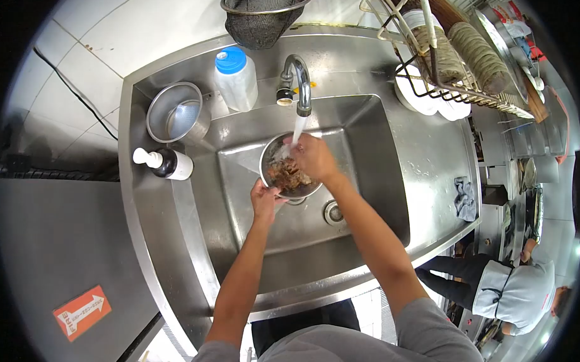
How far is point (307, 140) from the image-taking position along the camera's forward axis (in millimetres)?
405

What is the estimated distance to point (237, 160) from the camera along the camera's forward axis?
83.0 centimetres

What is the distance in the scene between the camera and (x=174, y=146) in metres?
0.459

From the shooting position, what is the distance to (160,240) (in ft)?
1.144

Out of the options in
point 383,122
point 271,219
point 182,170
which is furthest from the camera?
point 383,122

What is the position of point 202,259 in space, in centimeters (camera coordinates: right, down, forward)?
(-24.1, 21.3, 46.2)

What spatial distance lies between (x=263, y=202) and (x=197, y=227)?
191 mm

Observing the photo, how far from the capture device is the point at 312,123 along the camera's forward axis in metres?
0.831

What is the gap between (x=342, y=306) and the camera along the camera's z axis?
1.739 feet

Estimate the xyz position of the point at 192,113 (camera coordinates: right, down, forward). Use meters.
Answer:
(-0.252, -0.179, 0.437)

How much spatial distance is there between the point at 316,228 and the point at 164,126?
0.714 m

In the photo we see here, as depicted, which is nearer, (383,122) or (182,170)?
(182,170)

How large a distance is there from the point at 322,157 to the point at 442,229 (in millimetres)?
572

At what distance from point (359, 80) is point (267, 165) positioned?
0.395m

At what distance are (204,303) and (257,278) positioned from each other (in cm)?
20.7

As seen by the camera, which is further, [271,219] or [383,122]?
[383,122]

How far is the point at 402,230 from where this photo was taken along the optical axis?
22.01 inches

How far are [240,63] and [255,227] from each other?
37.6 cm

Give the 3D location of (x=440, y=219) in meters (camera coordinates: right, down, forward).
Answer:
(0.550, 0.130, 0.542)

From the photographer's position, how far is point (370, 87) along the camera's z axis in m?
0.535

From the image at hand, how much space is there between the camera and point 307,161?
39.6cm

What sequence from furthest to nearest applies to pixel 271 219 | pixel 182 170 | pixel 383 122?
pixel 383 122, pixel 271 219, pixel 182 170
